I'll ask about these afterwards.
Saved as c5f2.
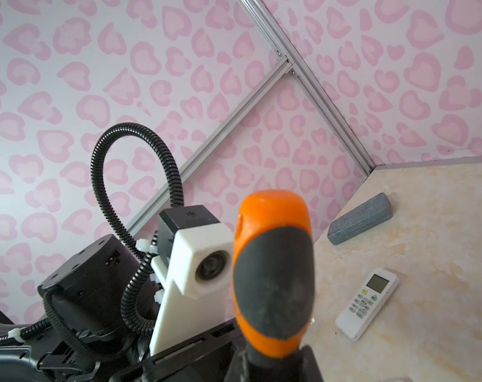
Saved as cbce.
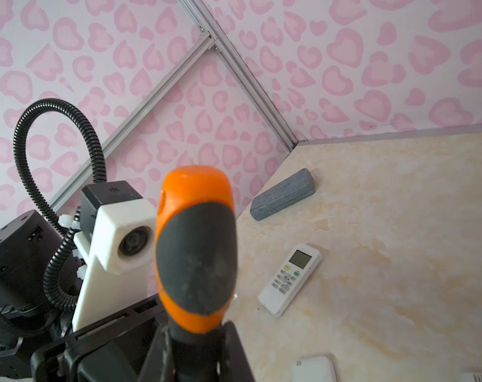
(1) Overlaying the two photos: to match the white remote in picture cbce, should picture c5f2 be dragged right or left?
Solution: left
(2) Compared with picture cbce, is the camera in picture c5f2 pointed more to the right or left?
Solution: left
